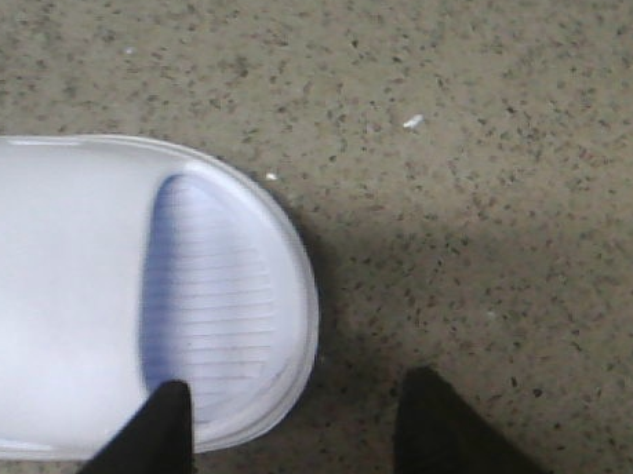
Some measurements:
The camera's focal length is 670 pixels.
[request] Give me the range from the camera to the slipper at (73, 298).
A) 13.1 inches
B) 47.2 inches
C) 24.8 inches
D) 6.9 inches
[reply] D)
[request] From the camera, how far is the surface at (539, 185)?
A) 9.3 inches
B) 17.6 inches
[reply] A)
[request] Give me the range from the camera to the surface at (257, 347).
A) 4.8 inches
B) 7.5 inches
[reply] B)
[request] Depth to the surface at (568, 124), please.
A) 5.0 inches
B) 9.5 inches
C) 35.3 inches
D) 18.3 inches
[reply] B)
